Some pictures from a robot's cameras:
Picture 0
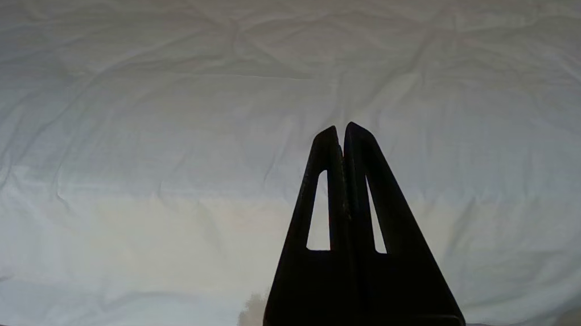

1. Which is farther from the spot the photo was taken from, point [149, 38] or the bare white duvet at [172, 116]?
Point [149, 38].
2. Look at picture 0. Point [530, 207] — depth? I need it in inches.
13 inches.
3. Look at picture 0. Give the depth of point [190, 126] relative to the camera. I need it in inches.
15 inches.
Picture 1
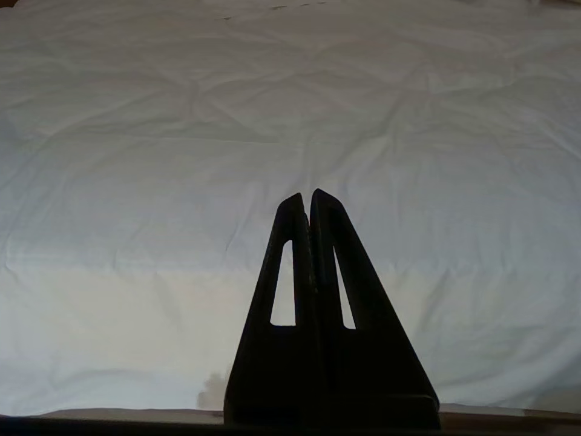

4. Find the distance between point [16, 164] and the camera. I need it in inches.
16 inches.
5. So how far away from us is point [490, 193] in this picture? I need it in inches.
15 inches.
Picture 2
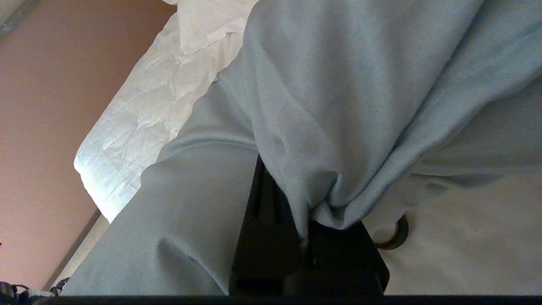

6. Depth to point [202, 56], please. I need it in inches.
37 inches.
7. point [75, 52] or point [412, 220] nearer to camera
Point [412, 220].
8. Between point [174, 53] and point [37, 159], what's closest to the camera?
Point [174, 53].
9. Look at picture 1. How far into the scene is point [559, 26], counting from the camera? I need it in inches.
27 inches.
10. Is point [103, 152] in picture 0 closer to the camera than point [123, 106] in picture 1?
Yes.
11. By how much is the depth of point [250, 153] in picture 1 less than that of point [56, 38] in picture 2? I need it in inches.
50 inches.
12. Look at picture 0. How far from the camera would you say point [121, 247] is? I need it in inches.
16 inches.
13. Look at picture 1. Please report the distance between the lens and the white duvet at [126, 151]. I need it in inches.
16 inches.
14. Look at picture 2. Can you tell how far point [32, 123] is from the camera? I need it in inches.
67 inches.
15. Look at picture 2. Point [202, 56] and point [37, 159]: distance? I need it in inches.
63 inches.
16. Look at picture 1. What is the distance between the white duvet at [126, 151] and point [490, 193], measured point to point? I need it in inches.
15 inches.
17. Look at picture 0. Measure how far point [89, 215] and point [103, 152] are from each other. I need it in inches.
3 inches.
